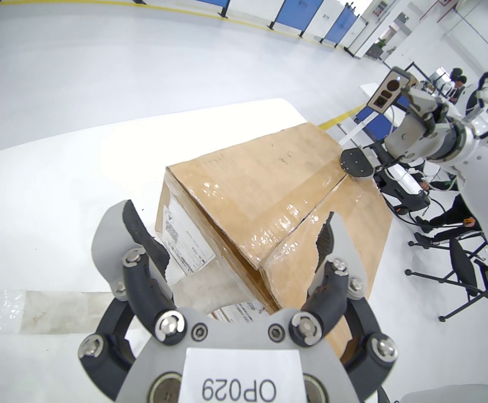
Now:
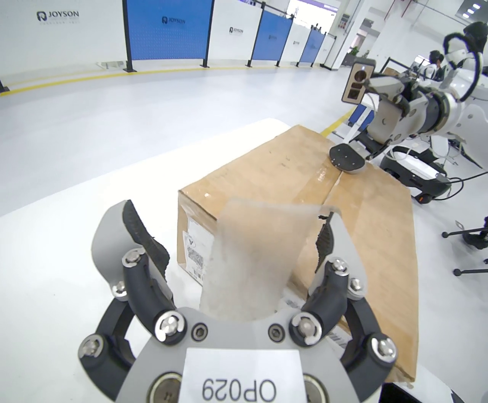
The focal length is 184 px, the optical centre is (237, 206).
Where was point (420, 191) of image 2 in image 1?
[400, 203]
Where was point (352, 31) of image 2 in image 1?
[385, 22]
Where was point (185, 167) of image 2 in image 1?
[185, 135]
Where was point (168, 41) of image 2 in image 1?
out of view
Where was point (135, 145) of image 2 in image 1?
[131, 91]
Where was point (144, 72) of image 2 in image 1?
[154, 7]
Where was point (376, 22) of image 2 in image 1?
[411, 19]
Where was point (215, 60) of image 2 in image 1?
[236, 12]
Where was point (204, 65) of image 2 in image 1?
[222, 15]
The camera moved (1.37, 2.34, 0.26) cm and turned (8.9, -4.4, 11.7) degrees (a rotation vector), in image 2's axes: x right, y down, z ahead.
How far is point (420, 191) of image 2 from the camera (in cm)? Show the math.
Same point in image 1: (400, 203)
Lens distortion: too large to triangulate
Estimated depth ≈ 203.5 cm
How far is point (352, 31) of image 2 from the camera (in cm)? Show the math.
Same point in image 1: (385, 22)
Lens distortion: too large to triangulate
Estimated depth ≈ 540.0 cm
